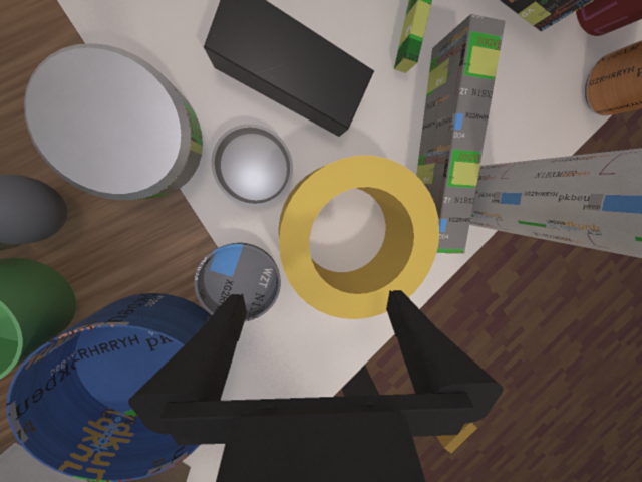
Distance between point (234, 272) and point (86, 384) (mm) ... 149
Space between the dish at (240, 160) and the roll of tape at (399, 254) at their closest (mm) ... 4
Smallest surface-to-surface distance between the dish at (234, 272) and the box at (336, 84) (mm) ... 106
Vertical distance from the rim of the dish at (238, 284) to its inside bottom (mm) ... 12
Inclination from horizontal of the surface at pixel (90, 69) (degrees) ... 0
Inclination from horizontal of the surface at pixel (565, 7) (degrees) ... 90
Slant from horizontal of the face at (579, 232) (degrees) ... 89
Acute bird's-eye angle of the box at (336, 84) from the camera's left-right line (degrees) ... 25
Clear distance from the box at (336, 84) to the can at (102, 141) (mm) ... 29
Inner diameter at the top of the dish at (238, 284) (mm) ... 61
